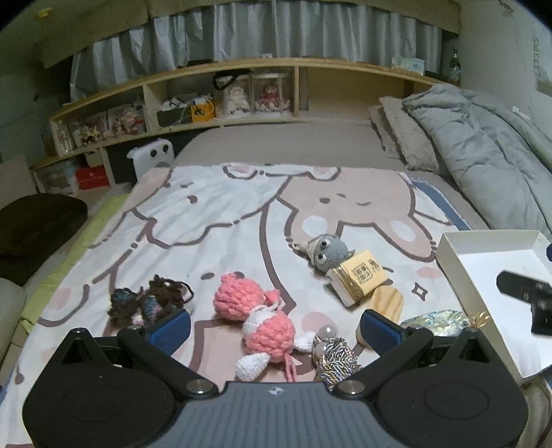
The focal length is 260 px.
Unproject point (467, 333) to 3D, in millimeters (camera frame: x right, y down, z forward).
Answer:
(73, 31, 74)

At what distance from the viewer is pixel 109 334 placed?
252 mm

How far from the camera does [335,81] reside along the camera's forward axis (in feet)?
3.64

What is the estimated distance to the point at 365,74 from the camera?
42.00 inches

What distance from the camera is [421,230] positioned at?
44.2 cm

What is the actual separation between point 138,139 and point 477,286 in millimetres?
1408

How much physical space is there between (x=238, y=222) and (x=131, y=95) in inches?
47.64

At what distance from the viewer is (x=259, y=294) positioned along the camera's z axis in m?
0.29

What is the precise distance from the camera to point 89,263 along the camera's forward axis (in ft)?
1.15

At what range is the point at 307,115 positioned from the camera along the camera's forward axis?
1118mm

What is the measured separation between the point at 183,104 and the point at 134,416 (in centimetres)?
133.9

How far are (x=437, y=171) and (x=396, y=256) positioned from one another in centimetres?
56.4

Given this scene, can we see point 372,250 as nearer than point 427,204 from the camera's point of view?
Yes

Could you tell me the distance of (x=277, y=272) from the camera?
1.199 ft

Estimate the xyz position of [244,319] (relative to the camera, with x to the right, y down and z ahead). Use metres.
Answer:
(-0.034, 0.075, 0.275)

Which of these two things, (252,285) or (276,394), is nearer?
(276,394)

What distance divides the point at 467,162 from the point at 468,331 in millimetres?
746

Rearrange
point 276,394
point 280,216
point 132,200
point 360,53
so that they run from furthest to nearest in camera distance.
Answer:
point 360,53
point 132,200
point 280,216
point 276,394

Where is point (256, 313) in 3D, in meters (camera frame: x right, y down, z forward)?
(-0.020, 0.064, 0.259)

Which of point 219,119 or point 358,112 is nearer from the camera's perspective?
point 219,119

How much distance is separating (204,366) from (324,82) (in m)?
1.38

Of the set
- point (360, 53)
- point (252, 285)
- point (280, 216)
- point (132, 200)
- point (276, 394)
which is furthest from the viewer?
point (360, 53)

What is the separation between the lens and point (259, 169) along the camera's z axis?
0.63 m
